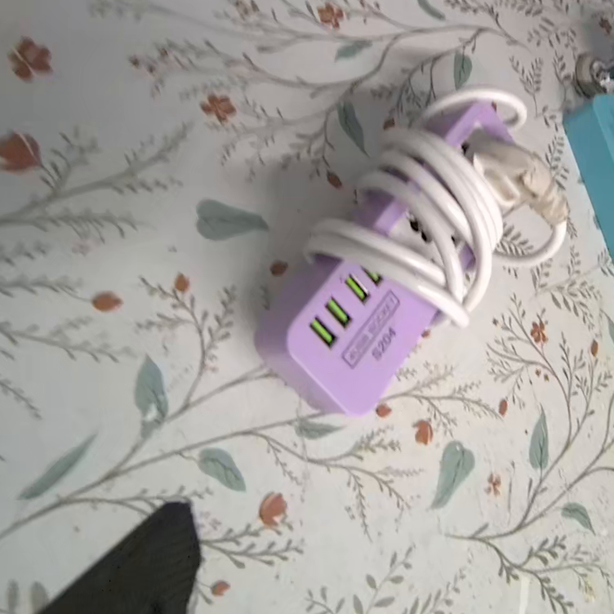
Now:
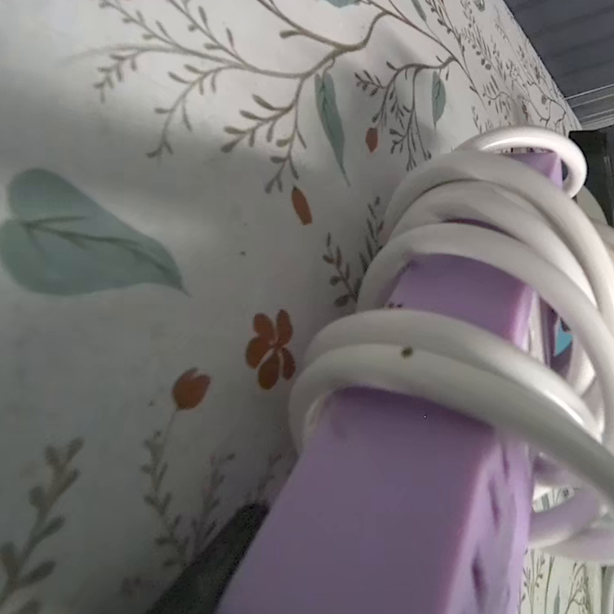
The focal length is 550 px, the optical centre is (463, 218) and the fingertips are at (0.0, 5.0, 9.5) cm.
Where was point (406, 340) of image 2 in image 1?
[318, 232]
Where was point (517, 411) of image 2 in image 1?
[352, 251]
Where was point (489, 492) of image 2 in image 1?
[341, 279]
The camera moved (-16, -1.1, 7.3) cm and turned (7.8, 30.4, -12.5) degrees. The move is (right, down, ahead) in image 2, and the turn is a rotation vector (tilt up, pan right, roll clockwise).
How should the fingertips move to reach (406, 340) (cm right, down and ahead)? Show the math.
Same point in image 1: (318, 232)
Lens distortion: small
With the camera's turn undone = (318, 232) rotated by (-7.8, -30.4, 12.5) degrees = (-102, 243)
Parallax in x = -102 − 406 = -508 px
Pixels from centre = -102 − 463 = -565 px
Depth = (focal length × move right − pixels from centre × move ahead) ÷ parallax = (550 × (-16) − (-565) × 7.3) ÷ (-508) = (-8800 − (-4124.5)) ÷ (-508) = -4675.5 ÷ (-508) = 9.2 cm
Right of the camera = (x − centre x) × depth ÷ focal length = (406 − 463) × 9.2 ÷ 550 = -1.0 cm
Down from the camera = (y − centre y) × depth ÷ focal length = (340 − 218) × 9.2 ÷ 550 = 2.0 cm
From the fingertips = (right, down, depth) − fingertips = (-1.0, 2.0, 9.2) − (0.0, 5.0, 9.5) = (-1.0, -3.0, -0.3) cm
Between the fingers? no
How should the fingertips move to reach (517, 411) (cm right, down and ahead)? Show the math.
Same point in image 1: (352, 251)
Lens distortion: small
With the camera's turn undone = (352, 251) rotated by (-7.8, -30.4, 12.5) degrees = (-50, 278)
Parallax in x = -50 − 517 = -567 px
Pixels from centre = -50 − 463 = -513 px
Depth = (focal length × move right − pixels from centre × move ahead) ÷ parallax = (550 × (-16) − (-513) × 7.3) ÷ (-567) = (-8800 − (-3744.9)) ÷ (-567) = -5055.1 ÷ (-567) = 8.9 cm
Right of the camera ≈ 0.9 cm
Down from the camera ≈ 2.9 cm
From the fingertips = (right, down, depth) − fingertips = (0.9, 2.9, 8.9) − (0.0, 5.0, 9.5) = (0.9, -2.1, -0.6) cm
Between the fingers? no
